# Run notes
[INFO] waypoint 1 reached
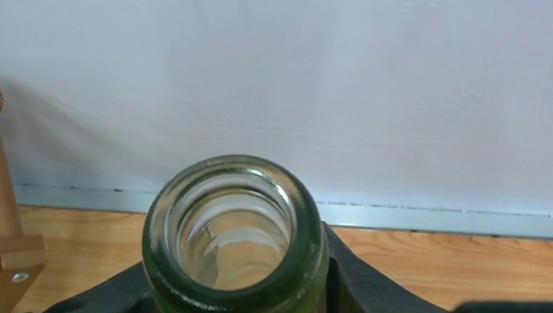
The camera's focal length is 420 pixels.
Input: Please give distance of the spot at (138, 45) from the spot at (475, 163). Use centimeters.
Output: Around 25.2 cm
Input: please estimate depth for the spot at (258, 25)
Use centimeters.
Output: Around 21.3 cm
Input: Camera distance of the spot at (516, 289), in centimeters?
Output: Around 34.8 cm
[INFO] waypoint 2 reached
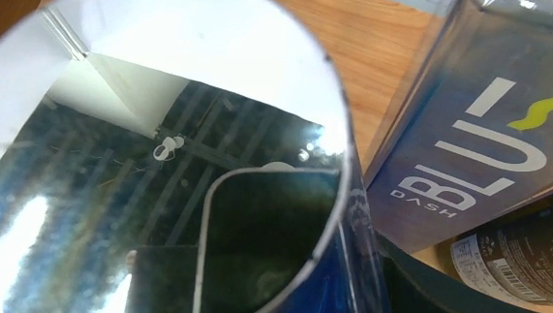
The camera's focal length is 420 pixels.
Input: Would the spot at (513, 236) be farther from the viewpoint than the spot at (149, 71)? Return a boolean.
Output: True
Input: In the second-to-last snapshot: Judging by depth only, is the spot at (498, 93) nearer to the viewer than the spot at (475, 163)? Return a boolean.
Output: True
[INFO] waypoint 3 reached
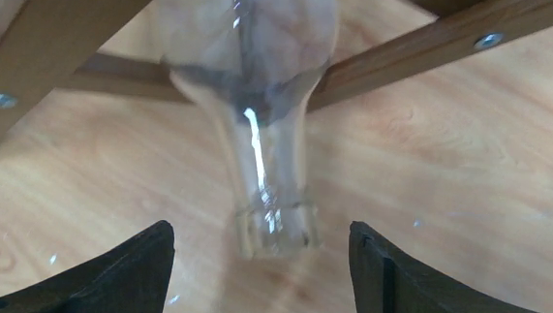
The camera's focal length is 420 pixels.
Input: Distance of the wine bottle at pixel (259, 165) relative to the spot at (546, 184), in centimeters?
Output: Around 15.6 cm
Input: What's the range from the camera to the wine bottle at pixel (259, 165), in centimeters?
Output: Around 14.3 cm
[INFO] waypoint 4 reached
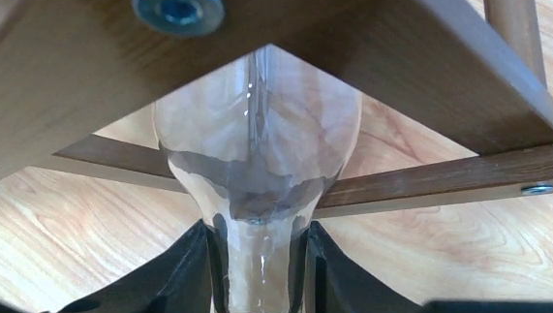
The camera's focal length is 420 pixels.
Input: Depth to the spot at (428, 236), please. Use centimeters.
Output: Around 18.6 cm
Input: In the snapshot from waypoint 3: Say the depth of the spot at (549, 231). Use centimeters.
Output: Around 20.4 cm
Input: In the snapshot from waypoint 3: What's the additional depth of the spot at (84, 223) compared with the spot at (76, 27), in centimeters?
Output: Around 11.4 cm
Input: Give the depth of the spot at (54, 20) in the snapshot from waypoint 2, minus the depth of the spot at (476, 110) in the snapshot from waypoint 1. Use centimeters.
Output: -18.2 cm
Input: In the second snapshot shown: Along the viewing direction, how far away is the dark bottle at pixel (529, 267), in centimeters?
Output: Around 20.6 cm
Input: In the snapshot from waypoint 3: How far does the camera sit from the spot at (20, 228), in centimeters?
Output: Around 20.6 cm
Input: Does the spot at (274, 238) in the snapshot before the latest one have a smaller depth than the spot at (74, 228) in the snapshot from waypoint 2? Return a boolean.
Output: False
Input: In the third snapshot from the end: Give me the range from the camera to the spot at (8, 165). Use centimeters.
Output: Around 7.0 cm
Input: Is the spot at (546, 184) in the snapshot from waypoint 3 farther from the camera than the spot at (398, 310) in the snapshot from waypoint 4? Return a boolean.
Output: True
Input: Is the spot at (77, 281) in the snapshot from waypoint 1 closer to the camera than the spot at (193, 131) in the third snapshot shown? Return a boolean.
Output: False
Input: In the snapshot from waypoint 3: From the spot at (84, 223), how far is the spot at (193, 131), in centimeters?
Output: Around 7.1 cm
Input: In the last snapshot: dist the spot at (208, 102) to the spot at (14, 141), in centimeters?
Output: Around 4.9 cm
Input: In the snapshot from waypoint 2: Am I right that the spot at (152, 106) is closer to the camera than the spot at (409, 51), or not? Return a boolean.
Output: True
